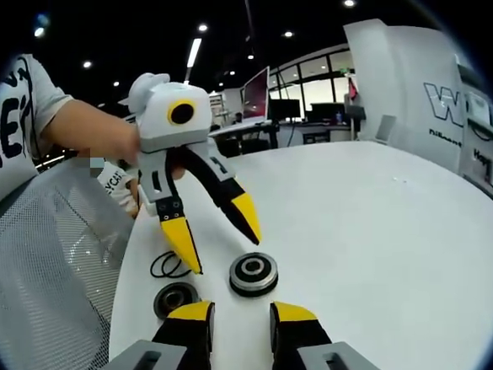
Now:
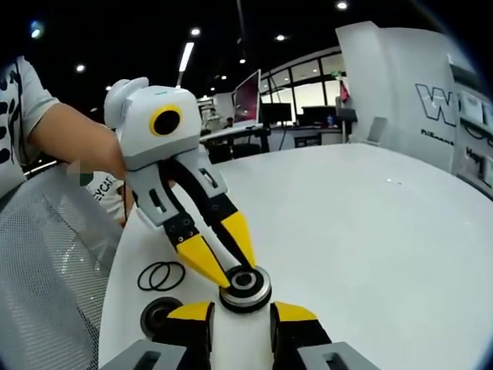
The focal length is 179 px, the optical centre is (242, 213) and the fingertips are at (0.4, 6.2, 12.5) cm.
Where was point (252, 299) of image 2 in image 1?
[259, 284]
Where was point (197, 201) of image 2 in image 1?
[208, 185]
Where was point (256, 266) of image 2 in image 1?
[264, 254]
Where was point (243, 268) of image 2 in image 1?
[252, 255]
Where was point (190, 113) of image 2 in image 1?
[203, 107]
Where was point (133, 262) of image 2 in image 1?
[146, 250]
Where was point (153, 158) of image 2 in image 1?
[169, 144]
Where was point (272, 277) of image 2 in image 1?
[278, 265]
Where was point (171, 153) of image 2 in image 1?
[185, 142]
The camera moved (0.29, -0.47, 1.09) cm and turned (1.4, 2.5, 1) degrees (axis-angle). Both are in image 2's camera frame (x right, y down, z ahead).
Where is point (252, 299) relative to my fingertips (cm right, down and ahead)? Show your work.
Same point in image 1: (259, 284)
Lens distortion: too large to triangulate
Depth by eye ≈ 12.0 cm
Right of the camera ≈ 0.7 cm
Down from the camera ≈ 6.3 cm
Offset = (right, down, depth) − fingertips = (0.7, 6.3, 12.0) − (0.4, 6.2, 12.5) = (0.3, 0.1, -0.5) cm
If I closed now, would that point be between the fingertips? yes
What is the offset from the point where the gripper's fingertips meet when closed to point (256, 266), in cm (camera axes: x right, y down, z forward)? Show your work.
Same point in image 1: (264, 254)
Lens distortion: small
Corrected for the turn = (264, 254) rotated by (-1.4, -2.5, -1) degrees = (257, 258)
Disparity in y = 258 − 266 = -8 px, too small to triangulate
Depth by eye ≈ 14.5 cm
Right of the camera ≈ 1.2 cm
Down from the camera ≈ 4.5 cm
Offset = (right, down, depth) − fingertips = (1.2, 4.5, 14.5) − (0.4, 6.2, 12.5) = (0.8, -1.7, 2.0) cm
If I closed now, would that point be between the fingertips? no
